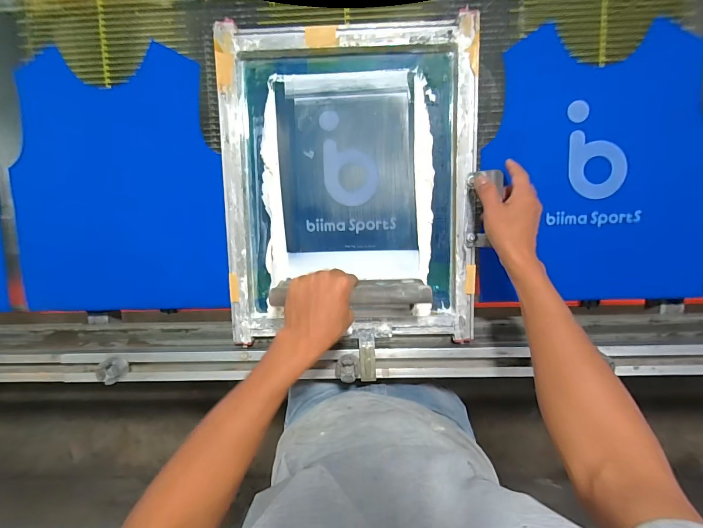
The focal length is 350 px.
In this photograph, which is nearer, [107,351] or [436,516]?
[436,516]

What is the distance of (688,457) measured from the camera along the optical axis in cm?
131.1

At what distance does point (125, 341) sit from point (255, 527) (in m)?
0.460

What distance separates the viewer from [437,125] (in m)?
0.557

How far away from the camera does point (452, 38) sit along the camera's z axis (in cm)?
51.4

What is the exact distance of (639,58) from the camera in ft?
1.727

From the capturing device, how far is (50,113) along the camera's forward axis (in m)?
0.573

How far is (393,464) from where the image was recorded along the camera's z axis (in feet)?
1.259

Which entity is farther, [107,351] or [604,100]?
[107,351]

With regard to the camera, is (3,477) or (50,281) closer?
(50,281)

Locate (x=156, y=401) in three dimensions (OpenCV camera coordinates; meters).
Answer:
(-0.792, 0.556, 1.418)

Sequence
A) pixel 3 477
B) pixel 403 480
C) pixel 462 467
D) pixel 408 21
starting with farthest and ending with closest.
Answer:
pixel 3 477 > pixel 408 21 > pixel 462 467 > pixel 403 480

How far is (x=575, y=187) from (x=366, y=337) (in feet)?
1.360

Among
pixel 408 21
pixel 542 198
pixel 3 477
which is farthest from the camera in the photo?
pixel 3 477

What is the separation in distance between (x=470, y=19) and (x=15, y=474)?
2.204 meters

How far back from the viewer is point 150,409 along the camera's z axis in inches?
55.62

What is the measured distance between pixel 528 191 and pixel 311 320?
0.335 m

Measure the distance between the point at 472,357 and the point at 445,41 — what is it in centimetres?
48.8

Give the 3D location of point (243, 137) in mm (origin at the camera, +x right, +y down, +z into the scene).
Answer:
(-172, -201, 553)

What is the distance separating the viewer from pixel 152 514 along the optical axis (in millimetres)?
317

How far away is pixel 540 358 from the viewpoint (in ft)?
1.352

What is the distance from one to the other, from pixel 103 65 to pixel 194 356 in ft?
1.636

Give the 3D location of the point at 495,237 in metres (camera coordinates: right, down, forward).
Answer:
(0.192, -0.035, 0.468)
